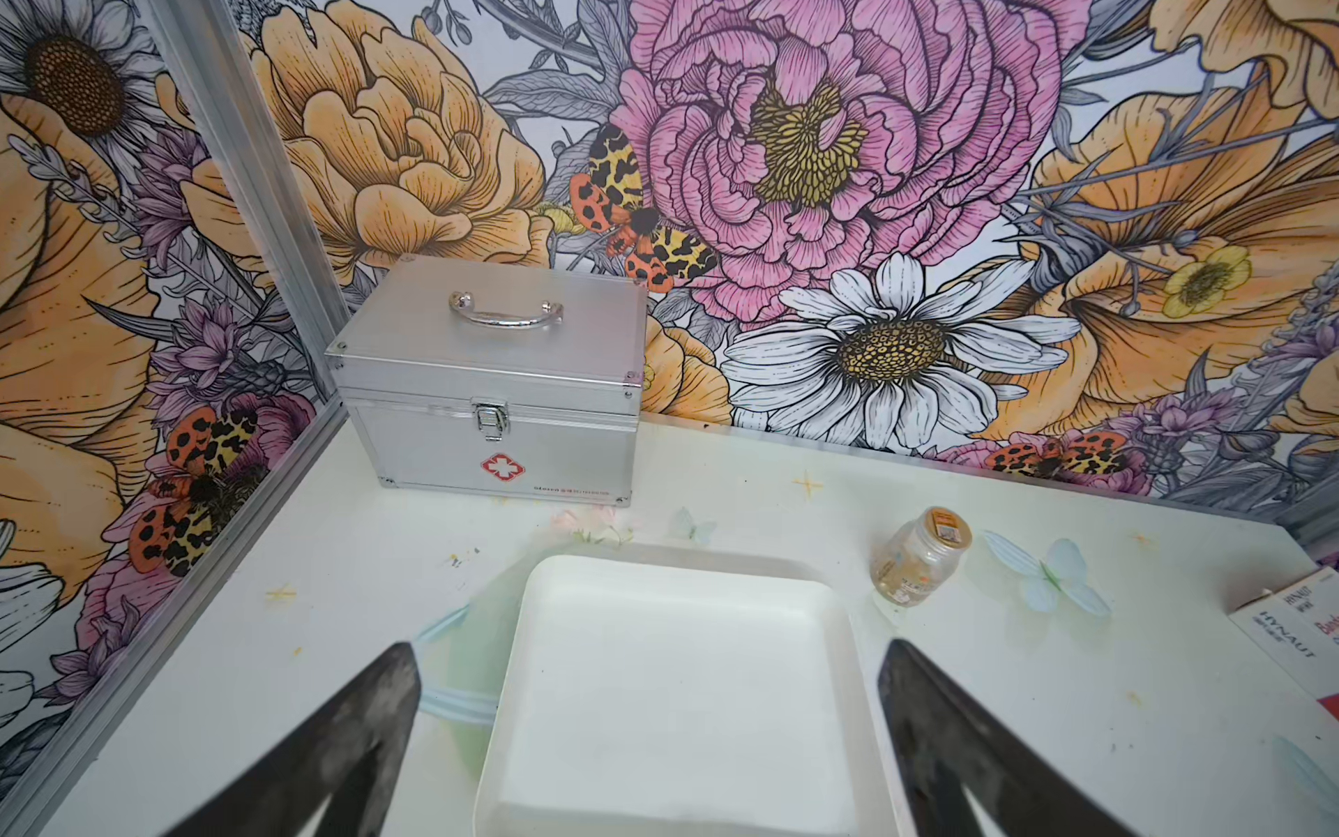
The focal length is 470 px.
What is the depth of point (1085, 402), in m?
0.513
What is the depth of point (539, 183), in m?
0.441
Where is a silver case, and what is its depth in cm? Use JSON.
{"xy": [425, 370], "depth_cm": 37.7}
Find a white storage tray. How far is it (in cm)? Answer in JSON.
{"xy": [685, 704], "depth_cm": 37.1}
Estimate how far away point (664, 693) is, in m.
0.374
